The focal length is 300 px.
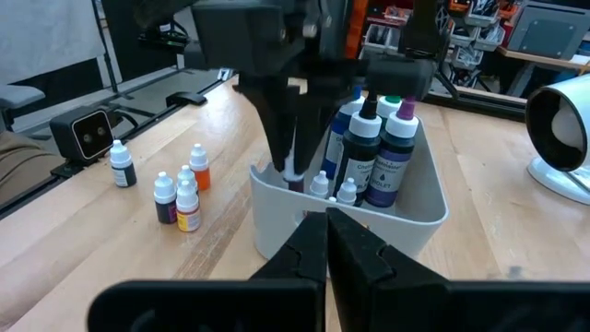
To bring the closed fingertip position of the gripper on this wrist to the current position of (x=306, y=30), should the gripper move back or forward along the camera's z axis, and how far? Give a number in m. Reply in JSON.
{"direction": "forward", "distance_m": 0.052}

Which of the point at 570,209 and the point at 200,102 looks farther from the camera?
the point at 200,102

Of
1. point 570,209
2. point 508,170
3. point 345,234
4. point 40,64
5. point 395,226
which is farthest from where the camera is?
point 40,64

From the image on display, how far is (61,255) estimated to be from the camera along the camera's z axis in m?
0.23

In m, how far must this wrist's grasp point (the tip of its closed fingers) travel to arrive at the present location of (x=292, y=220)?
0.10

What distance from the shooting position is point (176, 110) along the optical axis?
0.46 meters

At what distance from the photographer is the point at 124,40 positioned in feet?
7.75

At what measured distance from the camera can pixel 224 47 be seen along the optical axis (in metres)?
0.15

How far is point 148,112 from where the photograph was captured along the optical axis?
2.18 meters

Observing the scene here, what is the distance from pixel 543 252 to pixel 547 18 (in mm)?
1996

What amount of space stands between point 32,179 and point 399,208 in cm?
64.0

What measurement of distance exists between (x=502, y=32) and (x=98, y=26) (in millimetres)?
2636

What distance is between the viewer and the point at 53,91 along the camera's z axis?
1937 millimetres

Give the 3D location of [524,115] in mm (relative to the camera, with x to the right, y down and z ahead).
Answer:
(446, -101, 584)

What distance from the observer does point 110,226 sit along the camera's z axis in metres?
0.26

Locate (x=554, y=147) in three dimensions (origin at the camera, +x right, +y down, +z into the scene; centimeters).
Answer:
(33.2, -2.6, 38.3)

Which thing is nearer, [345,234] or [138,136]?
[345,234]

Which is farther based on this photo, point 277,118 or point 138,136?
point 138,136

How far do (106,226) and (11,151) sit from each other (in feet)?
1.77

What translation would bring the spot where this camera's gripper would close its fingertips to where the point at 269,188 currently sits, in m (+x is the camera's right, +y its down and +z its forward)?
(-0.028, -0.005, 0.083)

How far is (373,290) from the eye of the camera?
59 millimetres

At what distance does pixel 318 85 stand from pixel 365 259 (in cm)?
15.0

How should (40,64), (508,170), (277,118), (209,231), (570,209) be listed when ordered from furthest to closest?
(40,64) > (508,170) > (570,209) > (209,231) > (277,118)

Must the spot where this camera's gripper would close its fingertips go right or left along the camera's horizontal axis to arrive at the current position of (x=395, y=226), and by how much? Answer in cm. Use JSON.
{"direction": "right", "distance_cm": 4.8}

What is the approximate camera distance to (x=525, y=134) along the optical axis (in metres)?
0.54

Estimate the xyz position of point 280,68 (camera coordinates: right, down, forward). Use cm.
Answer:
(-0.8, -5.1, 15.6)

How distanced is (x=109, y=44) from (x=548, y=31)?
9.468ft
